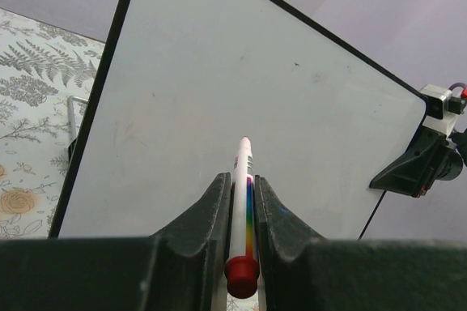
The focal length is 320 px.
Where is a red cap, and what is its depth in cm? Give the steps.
Pixel: (242, 269)
Edges: (241, 256), (241, 298)
Size in the image = 298 - 256 = 42 px
Physical size ~ 1.1 cm
Depth = focal length * physical size / size in the image = 320 * 1.1 / 42 = 8.4 cm
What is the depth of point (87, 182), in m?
0.224
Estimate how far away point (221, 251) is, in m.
0.085
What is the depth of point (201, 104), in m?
0.253
